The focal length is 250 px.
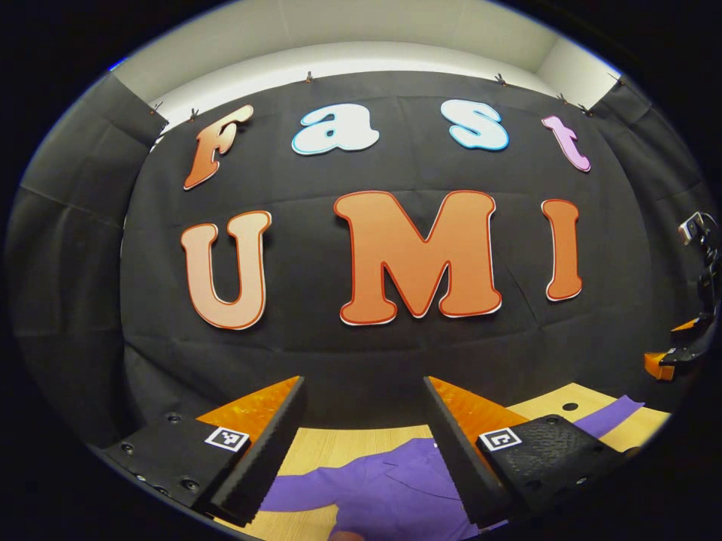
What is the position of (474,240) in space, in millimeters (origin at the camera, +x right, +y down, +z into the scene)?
(265, -81, 515)

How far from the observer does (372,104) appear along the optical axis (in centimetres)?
57.1

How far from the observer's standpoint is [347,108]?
0.58 meters

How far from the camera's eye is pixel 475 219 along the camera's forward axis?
51.5 cm

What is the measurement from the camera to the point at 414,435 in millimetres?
541

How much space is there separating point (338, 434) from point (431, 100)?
1.22 m

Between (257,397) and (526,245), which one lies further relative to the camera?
(526,245)

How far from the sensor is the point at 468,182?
526 mm

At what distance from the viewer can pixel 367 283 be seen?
0.54 meters

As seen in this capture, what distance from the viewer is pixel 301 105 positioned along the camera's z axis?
1.913ft

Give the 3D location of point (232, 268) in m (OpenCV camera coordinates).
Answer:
(-0.334, -0.008, 0.565)

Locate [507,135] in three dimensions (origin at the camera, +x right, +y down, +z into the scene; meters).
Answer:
(0.443, -0.472, 0.519)

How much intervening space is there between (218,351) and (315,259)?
41.3cm

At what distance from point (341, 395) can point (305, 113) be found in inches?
37.34

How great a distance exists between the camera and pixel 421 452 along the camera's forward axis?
439 mm

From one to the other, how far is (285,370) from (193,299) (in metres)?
0.35

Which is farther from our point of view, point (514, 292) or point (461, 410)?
point (514, 292)

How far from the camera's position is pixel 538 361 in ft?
1.71

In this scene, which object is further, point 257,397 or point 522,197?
point 522,197

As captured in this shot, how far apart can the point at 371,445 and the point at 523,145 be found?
1.11m

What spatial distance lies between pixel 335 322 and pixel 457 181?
1.630 ft
